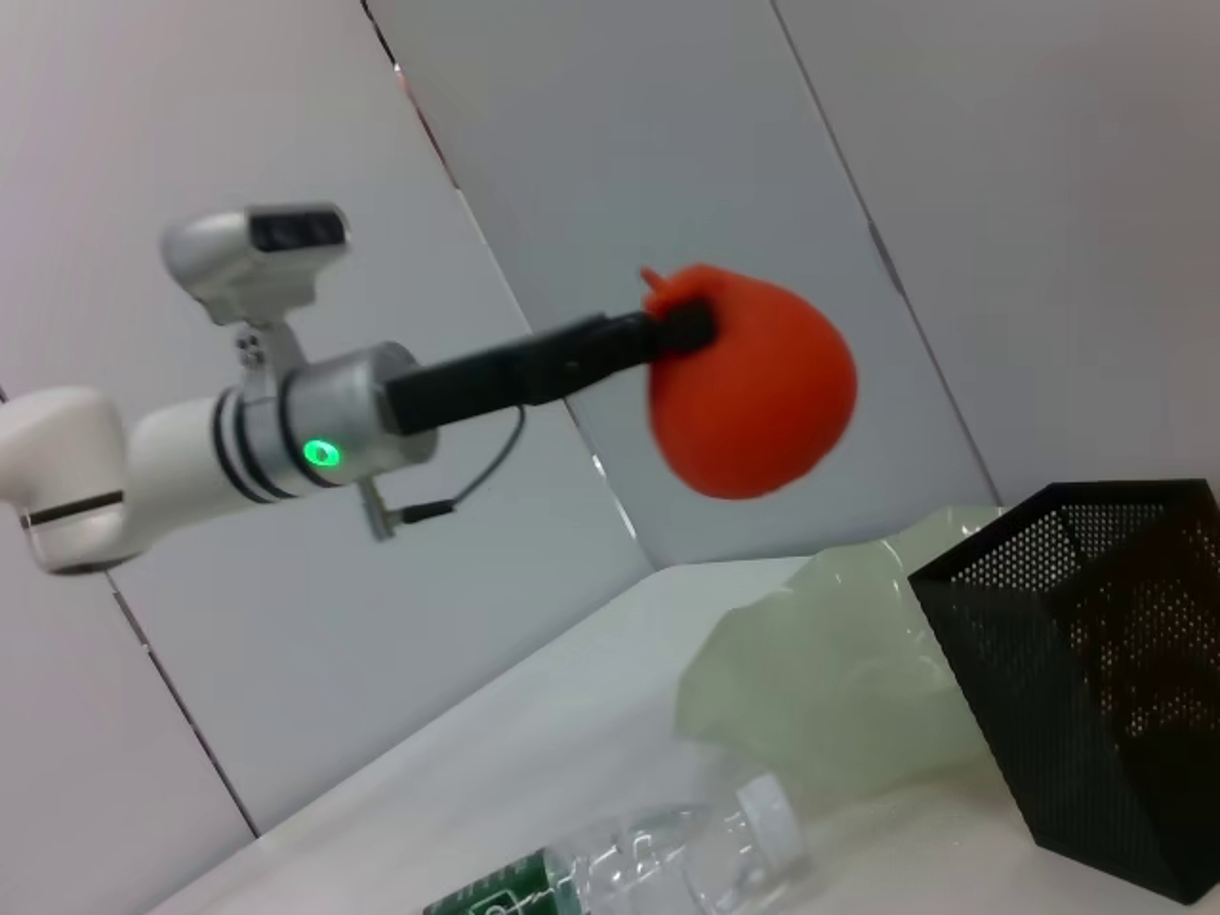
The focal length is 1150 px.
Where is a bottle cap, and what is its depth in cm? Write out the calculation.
Pixel: (769, 811)
Edges: (755, 780), (791, 864)
Size in pixels = sqrt((791 - 755)**2 + (864 - 780)**2) = 91 px
Actual size ~ 3.6 cm
Depth = focal length * actual size / size in pixels = 1150 * 3.6 / 91 = 45.5 cm
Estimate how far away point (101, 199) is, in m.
0.872
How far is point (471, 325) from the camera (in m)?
1.007
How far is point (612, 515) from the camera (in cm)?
105.5
